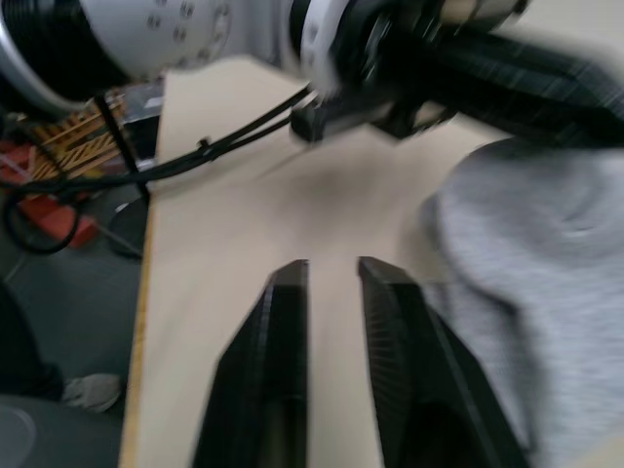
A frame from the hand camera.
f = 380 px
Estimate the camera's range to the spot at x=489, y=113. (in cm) Approx. 12.1 cm
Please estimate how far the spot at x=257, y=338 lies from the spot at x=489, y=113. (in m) Approx. 0.102 m
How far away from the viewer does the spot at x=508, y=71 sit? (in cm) Approx. 11.1 cm
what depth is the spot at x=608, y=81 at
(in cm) Approx. 9.8 cm
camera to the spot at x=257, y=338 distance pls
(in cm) Approx. 6.7 cm
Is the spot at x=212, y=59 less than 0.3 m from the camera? Yes
